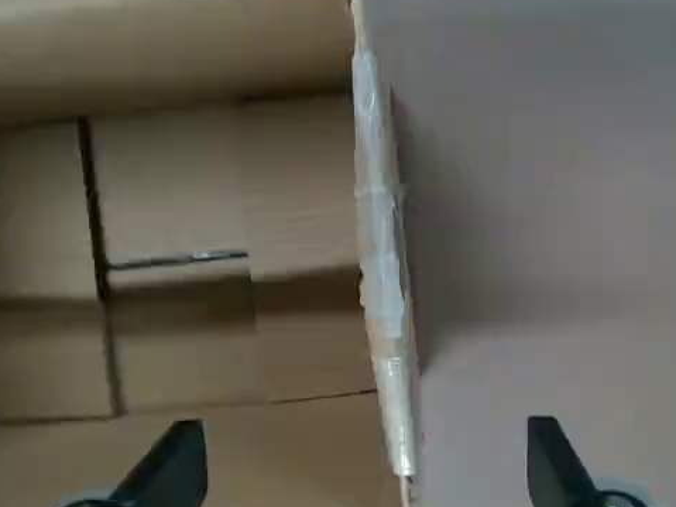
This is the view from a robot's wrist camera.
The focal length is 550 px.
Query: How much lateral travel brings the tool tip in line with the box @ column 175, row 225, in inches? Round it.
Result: 6 inches to the left
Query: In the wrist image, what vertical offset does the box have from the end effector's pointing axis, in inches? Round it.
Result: 1 inch up
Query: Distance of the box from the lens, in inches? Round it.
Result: approx. 16 inches
